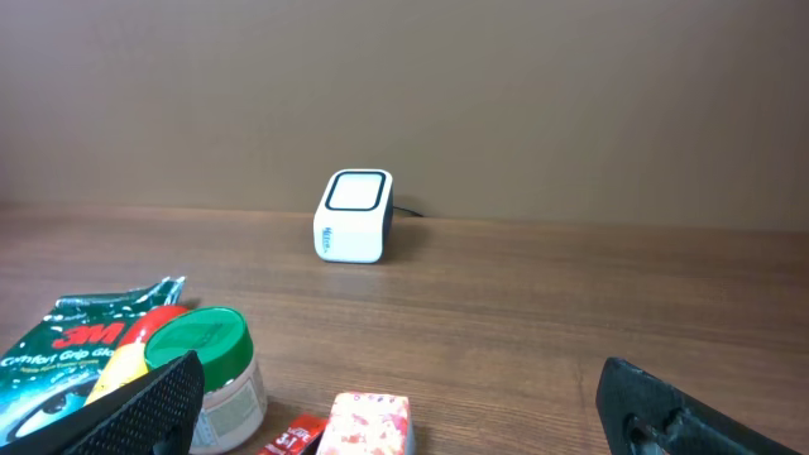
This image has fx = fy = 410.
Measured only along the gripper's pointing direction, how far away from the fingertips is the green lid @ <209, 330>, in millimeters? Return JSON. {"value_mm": 151}
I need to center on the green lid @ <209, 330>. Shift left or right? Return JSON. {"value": "left"}
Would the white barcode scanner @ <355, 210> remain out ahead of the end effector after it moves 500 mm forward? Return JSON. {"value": false}
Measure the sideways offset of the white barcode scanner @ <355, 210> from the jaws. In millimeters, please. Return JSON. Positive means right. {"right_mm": -60}
